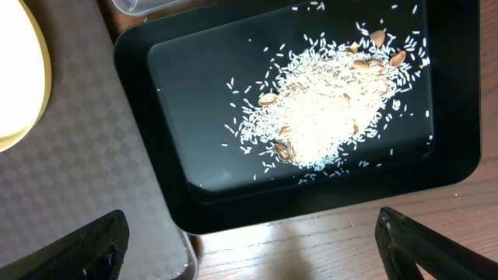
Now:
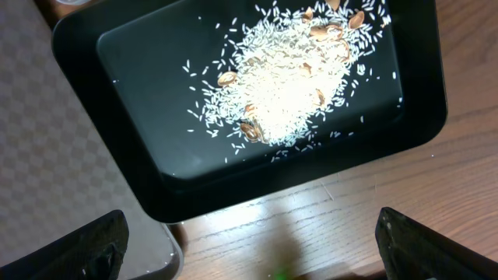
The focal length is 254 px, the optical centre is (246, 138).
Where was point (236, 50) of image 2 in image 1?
[280, 74]
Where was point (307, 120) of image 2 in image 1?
[339, 147]
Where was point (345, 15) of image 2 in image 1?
[387, 53]
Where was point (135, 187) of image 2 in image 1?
[166, 194]
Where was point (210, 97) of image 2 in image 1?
[248, 115]
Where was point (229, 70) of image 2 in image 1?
[271, 92]
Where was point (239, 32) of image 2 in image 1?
[285, 57]
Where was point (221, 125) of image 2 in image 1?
[255, 143]
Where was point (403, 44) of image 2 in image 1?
[440, 86]
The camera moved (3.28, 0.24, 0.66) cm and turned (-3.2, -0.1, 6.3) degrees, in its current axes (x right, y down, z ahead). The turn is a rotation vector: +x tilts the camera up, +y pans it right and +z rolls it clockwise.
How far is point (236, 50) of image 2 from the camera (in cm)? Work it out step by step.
In image 1: (280, 74)
Lens distortion: small
Without the rotation = (280, 74) rotated by (3.2, 0.1, -6.3) degrees = (273, 55)
Disparity in x = 273 − 236 = 37 px
Pixels from centre = 273 − 246 = 27 px
Depth = (focal length × move right − pixels from centre × move ahead) / disparity = (254 × 3.28 − 27 × 0.66) / 37 = (833.12 − 17.82) / 37 = 815.3 / 37 = 22.0 cm
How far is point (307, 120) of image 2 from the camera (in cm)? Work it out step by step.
In image 1: (339, 147)
Lens distortion: small
Without the rotation = (339, 147) rotated by (3.2, 0.1, -6.3) degrees = (339, 123)
Disparity in x = 339 − 307 = 32 px
Pixels from centre = 339 − 246 = 93 px
Depth = (focal length × move right − pixels from centre × move ahead) / disparity = (254 × 3.28 − 93 × 0.66) / 32 = (833.12 − 61.38) / 32 = 771.74 / 32 = 24.1 cm
